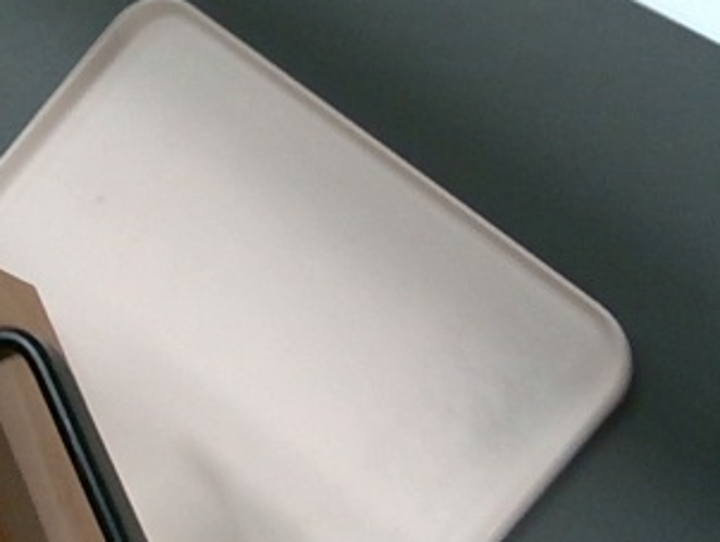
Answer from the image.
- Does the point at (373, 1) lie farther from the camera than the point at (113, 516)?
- Yes
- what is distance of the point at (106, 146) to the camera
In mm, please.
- Its depth is about 573 mm.
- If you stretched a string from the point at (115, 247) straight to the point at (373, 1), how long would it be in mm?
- About 217 mm apart.
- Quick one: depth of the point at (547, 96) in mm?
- About 531 mm.
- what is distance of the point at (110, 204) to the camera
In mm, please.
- I'd estimate 563 mm.
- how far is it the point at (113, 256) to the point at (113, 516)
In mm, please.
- Close to 371 mm.
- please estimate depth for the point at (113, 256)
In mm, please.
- About 555 mm from the camera.
